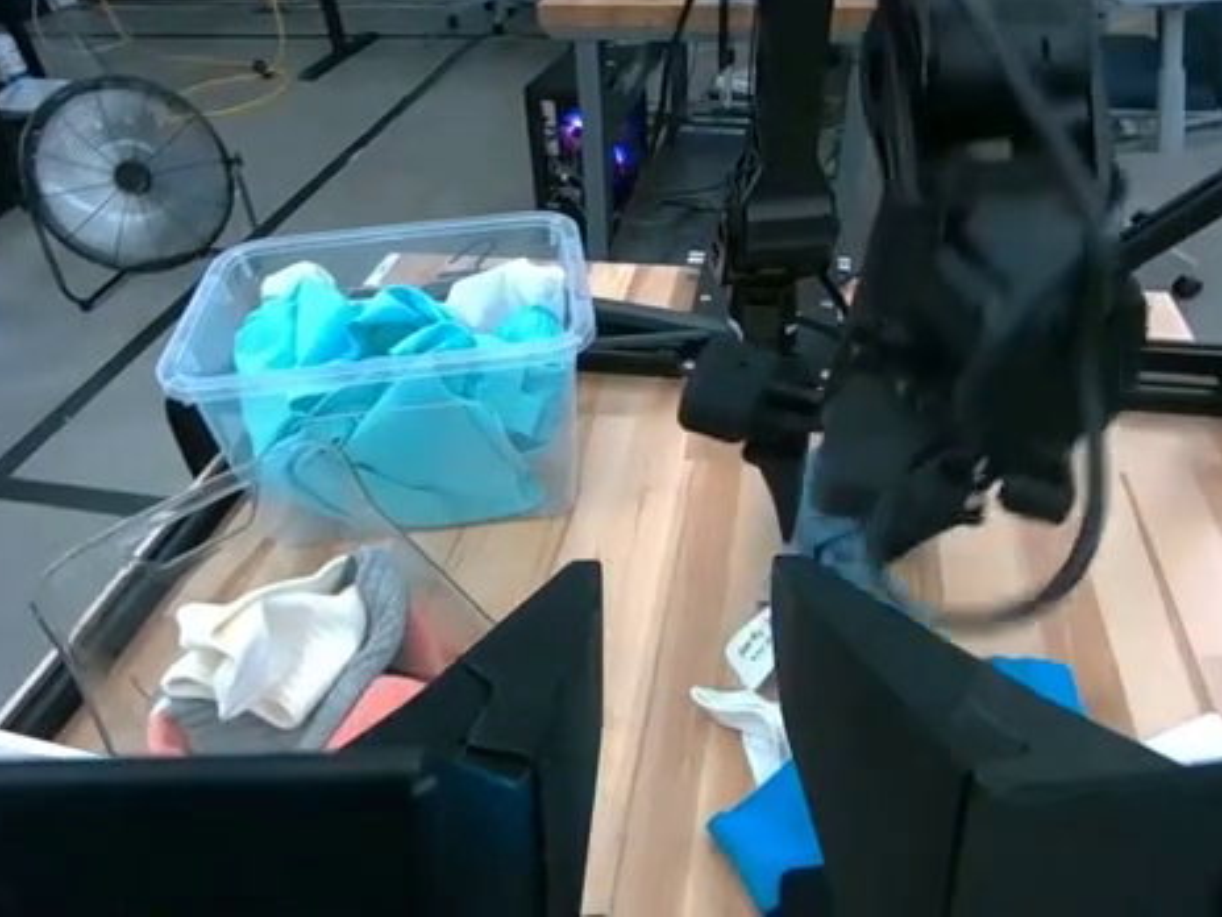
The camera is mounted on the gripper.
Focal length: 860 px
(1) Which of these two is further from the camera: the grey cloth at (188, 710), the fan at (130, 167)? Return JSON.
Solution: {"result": "fan"}
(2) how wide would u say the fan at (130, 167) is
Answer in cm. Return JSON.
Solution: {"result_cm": 53.1}
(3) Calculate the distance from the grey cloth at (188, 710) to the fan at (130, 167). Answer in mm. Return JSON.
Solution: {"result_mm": 2464}
